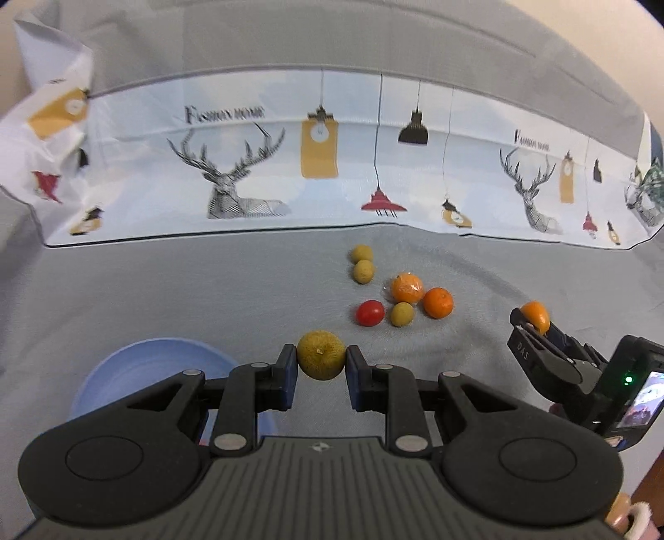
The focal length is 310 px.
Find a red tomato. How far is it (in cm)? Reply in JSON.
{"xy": [369, 314], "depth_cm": 32.8}
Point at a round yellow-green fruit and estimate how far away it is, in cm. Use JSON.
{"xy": [321, 351], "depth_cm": 13.3}
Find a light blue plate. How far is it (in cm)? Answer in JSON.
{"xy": [141, 364], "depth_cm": 25.5}
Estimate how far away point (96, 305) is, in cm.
29.2
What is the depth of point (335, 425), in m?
0.261
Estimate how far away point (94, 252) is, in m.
0.341
